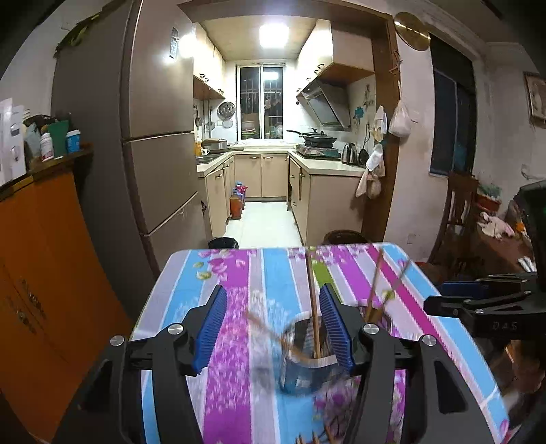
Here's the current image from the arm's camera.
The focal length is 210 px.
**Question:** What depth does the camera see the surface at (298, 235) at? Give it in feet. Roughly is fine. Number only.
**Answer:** 8

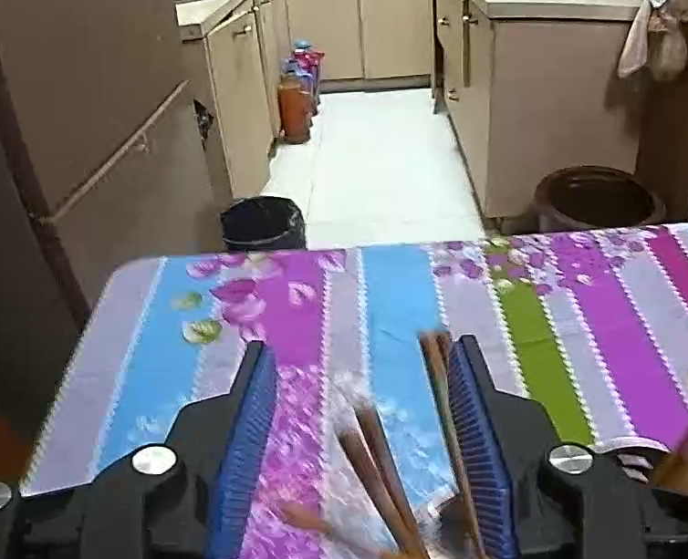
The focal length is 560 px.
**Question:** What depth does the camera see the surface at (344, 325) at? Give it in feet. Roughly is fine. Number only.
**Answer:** 2

